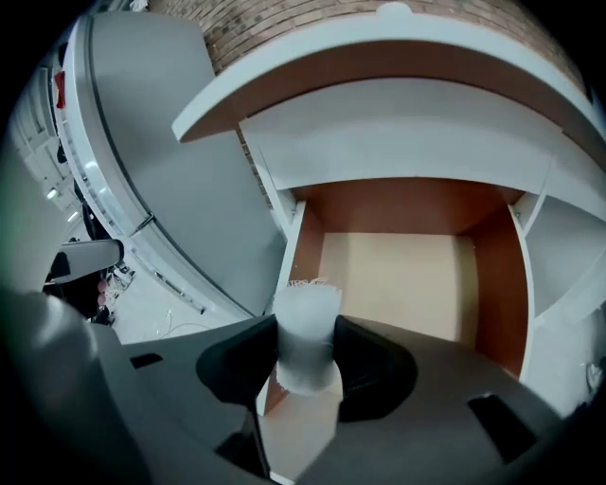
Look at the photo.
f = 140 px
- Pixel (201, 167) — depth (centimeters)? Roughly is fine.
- Its depth is about 42 centimeters.
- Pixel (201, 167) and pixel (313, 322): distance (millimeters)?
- approx 607 millimeters
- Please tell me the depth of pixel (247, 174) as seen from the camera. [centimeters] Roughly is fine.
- The camera is 65 centimeters from pixel (247, 174).
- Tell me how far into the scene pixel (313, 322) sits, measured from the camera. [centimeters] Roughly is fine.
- 9 centimeters or so.
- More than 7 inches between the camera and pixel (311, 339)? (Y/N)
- N
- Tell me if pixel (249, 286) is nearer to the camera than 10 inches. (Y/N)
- N
